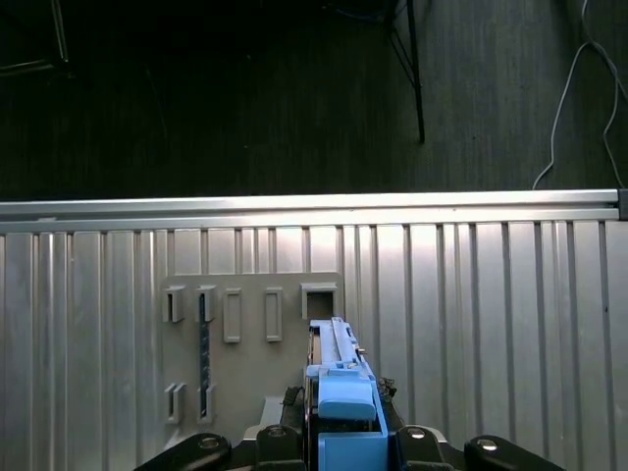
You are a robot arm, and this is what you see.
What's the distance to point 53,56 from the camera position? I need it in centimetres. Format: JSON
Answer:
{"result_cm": 108.9}
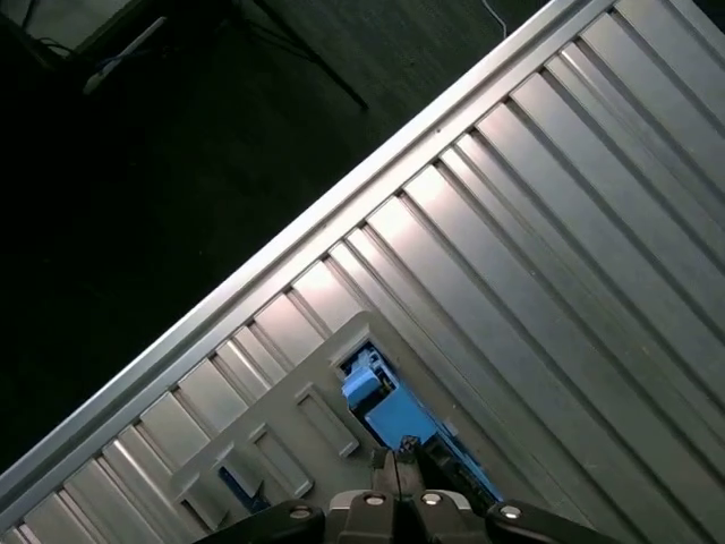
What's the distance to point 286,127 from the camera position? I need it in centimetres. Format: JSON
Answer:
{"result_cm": 113.2}
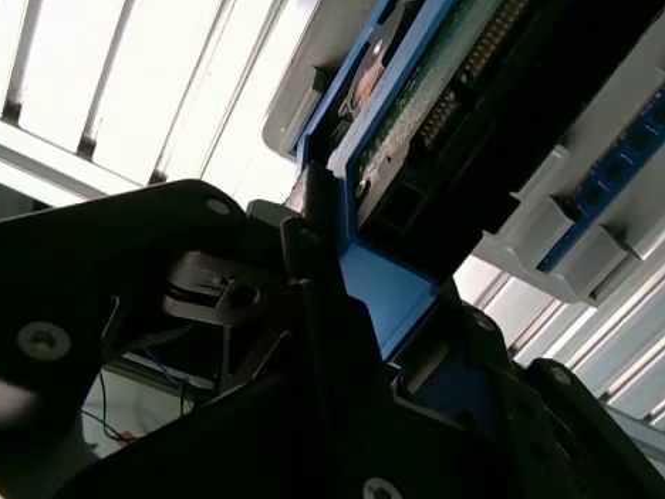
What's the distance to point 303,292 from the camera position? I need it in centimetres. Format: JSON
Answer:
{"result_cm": 9.2}
